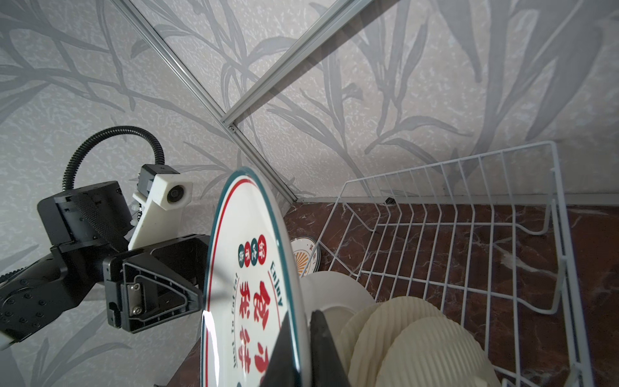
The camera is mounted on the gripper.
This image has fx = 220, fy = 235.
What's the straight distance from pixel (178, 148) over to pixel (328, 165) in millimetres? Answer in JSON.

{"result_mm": 499}

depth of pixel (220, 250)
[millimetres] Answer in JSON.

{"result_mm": 206}

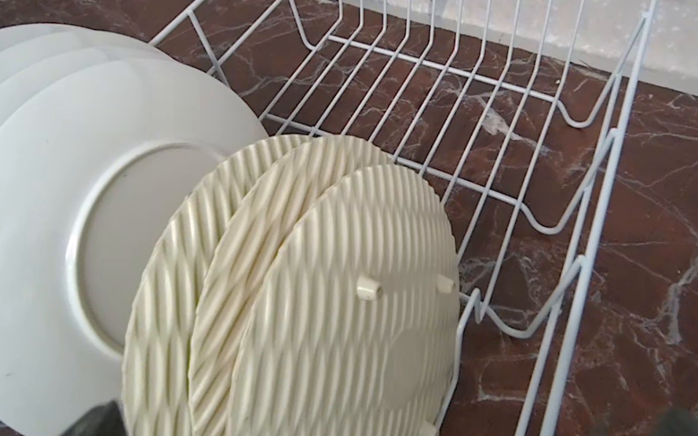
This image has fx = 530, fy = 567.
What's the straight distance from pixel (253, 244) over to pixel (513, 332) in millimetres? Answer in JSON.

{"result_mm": 229}

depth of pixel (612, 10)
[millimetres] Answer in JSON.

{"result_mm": 476}

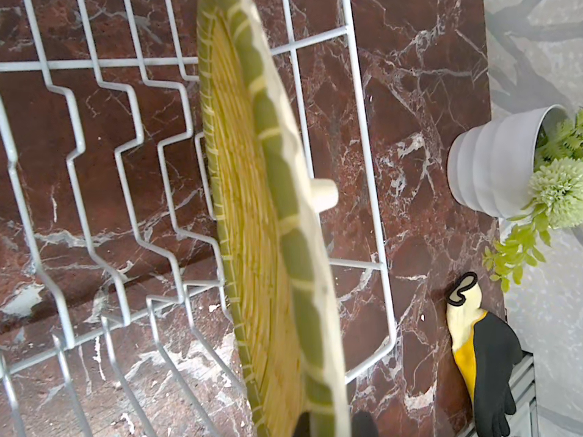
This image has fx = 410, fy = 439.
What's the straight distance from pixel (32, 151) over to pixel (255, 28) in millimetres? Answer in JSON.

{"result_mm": 230}

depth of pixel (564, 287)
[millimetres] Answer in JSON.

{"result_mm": 600}

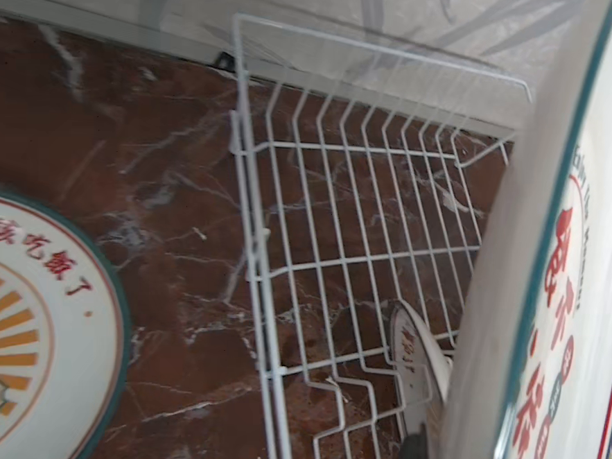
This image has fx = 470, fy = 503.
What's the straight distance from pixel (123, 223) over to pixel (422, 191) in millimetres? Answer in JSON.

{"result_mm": 293}

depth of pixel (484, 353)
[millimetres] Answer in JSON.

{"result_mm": 64}

